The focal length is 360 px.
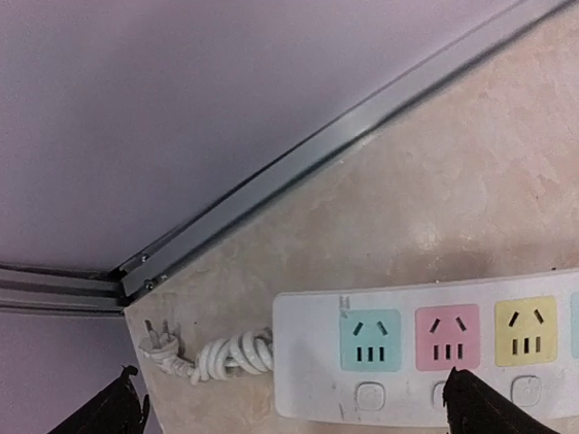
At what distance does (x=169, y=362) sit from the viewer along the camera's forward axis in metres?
0.284

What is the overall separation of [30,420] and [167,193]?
0.225m

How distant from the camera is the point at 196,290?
0.284 meters

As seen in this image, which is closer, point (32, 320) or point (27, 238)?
point (27, 238)

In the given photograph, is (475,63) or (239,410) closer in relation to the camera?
(475,63)

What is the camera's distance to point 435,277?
20.5 cm

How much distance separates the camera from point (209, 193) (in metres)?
0.289

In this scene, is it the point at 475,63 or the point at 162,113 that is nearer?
the point at 162,113

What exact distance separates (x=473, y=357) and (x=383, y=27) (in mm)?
198

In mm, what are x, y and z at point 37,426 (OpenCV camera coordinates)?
(-207, 172, 214)

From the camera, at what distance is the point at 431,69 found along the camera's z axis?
23.5 cm

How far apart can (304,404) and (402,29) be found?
0.242 m

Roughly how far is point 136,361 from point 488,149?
1.246 ft

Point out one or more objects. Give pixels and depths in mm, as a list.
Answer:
- green socket [370, 339]: 185 mm
- metal rail [369, 125]: 248 mm

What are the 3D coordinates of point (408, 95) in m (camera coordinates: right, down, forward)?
(0.084, -0.086, 0.238)

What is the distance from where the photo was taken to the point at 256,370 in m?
0.230

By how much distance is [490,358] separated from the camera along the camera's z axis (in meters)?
0.155

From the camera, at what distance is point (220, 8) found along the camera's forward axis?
0.153 meters
